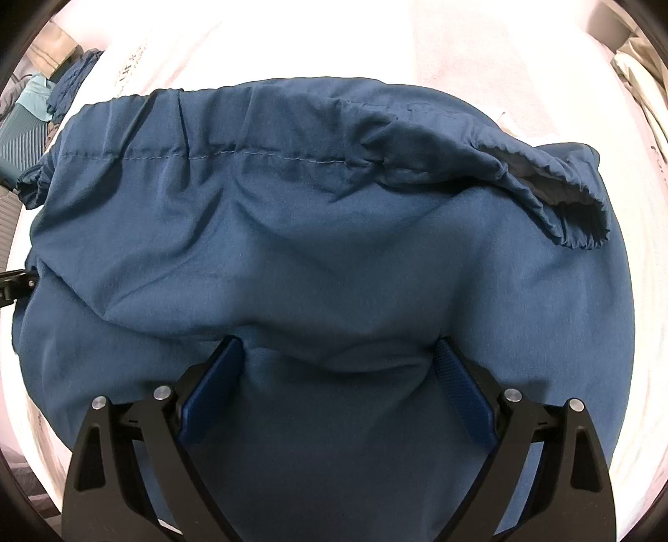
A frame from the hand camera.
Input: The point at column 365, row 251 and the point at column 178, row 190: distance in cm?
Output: Around 9.6 centimeters.
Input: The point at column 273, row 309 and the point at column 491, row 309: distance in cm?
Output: Around 9.4 centimeters.
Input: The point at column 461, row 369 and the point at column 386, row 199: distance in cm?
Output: Around 8.0 centimeters.
